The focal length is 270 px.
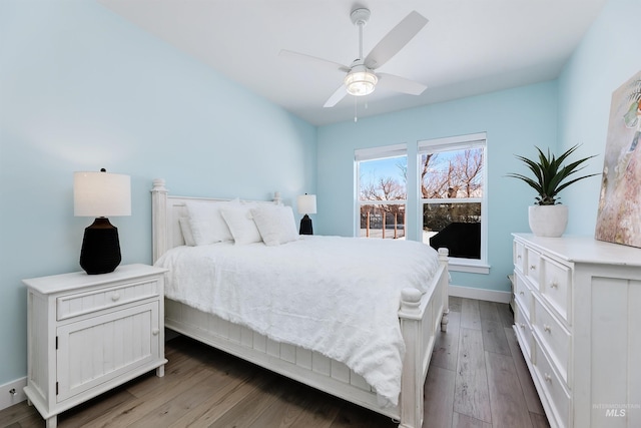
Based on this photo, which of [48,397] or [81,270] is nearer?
[48,397]

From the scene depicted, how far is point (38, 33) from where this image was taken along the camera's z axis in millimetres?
1704

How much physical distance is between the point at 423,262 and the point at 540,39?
229 centimetres

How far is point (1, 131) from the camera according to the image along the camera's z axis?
156cm

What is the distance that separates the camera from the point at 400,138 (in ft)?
13.0

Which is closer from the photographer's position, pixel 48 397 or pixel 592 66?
pixel 48 397

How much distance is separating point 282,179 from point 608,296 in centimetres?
344

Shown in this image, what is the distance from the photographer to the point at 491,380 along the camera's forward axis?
5.83 feet

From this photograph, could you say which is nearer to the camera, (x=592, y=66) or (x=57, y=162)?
(x=57, y=162)

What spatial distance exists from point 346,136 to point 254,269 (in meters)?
3.31

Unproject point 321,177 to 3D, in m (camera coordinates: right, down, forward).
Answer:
(0.01, -0.64, 4.71)

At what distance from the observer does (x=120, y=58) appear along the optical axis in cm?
212

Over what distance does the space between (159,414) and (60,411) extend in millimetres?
472

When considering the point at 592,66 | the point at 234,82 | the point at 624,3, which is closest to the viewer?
the point at 624,3

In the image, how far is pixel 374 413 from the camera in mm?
1501

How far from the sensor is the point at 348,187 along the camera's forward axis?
4477 mm

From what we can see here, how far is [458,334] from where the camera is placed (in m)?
2.46

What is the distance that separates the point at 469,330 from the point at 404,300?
183 centimetres

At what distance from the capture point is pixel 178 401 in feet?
5.24

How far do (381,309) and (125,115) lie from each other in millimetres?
2396

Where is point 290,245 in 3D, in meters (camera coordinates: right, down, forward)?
(-0.27, 0.28, 2.40)

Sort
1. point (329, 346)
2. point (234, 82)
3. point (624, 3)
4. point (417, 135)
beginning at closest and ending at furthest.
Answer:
point (329, 346) < point (624, 3) < point (234, 82) < point (417, 135)

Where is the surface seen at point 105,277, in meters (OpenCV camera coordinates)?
(-1.32, 0.39, 1.64)
